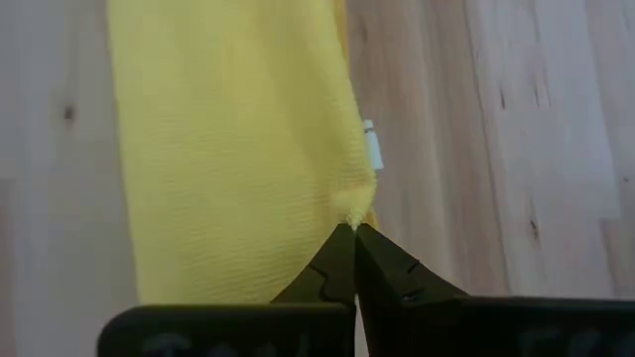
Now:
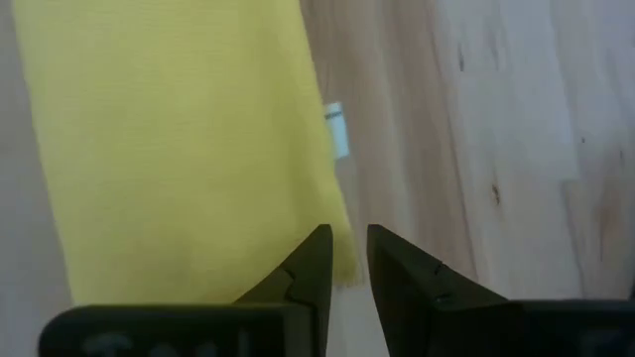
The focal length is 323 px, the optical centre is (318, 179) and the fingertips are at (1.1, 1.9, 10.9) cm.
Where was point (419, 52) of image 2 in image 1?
[462, 89]
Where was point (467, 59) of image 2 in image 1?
[509, 97]
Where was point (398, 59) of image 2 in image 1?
[442, 96]
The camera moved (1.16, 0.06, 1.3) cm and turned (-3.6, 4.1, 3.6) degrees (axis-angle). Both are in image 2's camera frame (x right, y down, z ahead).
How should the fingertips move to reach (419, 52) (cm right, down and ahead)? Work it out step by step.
Same point in image 1: (462, 89)
Lens distortion: small, but the shift is too small to rely on once the turn is undone
Depth by eye: about 16.8 cm
Right of the camera = (x - centre x) * depth / focal length = (419 - 318) * 16.8 / 323 = 5.3 cm
Down from the camera = (y - centre y) * depth / focal length = (52 - 179) * 16.8 / 323 = -6.6 cm
From the fingertips = (right, down, depth) - fingertips = (5.3, -6.6, 16.8) - (1.1, 1.9, 10.9) = (4.2, -8.5, 5.9) cm
Is that point where the fingertips would close? no
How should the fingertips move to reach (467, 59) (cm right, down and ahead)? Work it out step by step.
Same point in image 1: (509, 97)
Lens distortion: small
Corrected for the turn = (509, 97) rotated by (3.6, -4.1, -3.6) degrees = (476, 68)
Shift in x = 476 - 467 = 9 px, too small to triangulate
Depth by eye: about 17.9 cm
Right of the camera: about 8.3 cm
Down from the camera: about -6.8 cm
From the fingertips = (right, down, depth) - fingertips = (8.3, -6.8, 17.9) - (1.1, 1.9, 10.9) = (7.2, -8.7, 7.0) cm
Is that point where the fingertips would close? no
